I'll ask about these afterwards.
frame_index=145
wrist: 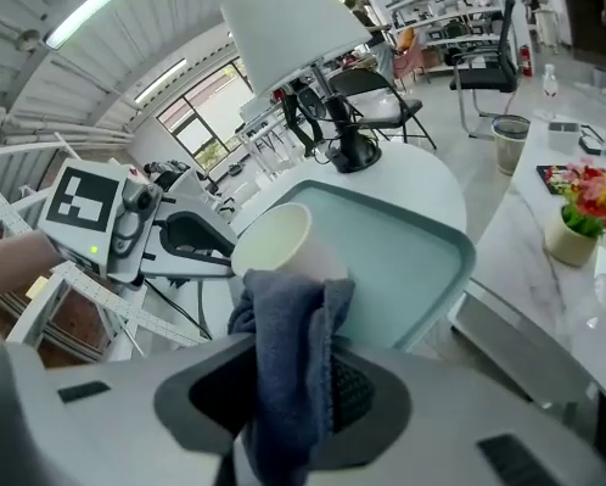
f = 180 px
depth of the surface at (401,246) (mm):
191
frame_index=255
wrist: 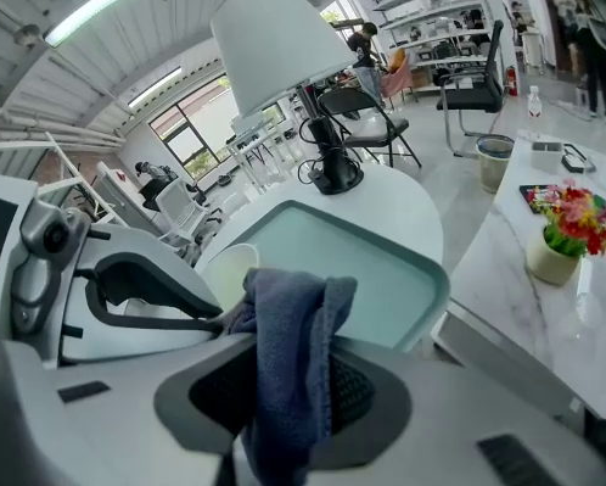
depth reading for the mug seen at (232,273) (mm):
154
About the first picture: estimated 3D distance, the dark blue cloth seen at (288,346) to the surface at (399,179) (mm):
275
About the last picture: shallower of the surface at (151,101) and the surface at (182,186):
surface at (182,186)
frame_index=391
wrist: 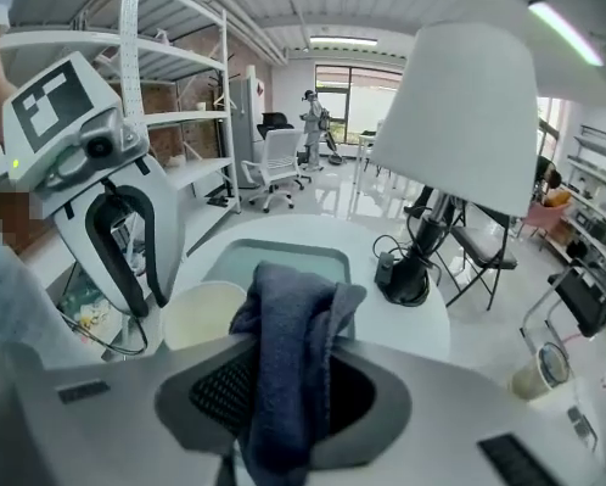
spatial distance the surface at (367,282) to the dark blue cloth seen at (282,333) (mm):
263
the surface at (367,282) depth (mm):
312
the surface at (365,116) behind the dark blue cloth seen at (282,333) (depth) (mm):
3606
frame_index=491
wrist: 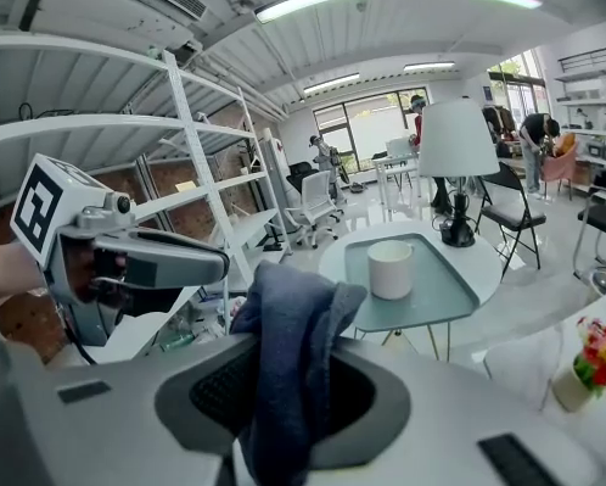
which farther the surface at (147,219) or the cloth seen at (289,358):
surface at (147,219)
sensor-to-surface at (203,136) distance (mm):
1195
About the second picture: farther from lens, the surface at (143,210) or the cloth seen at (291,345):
surface at (143,210)
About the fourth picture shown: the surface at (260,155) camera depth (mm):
1744
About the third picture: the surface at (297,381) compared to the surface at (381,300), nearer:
surface at (297,381)
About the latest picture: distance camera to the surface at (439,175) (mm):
356
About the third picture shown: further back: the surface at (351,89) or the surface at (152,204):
surface at (351,89)
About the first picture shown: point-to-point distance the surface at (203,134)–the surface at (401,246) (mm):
4881
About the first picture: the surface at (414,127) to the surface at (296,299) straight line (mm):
2048
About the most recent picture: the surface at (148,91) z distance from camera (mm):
779
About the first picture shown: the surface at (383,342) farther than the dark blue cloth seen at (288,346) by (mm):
59
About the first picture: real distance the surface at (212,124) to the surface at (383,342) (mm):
4953
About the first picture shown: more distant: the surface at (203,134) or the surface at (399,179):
surface at (203,134)
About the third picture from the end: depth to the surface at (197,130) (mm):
3498
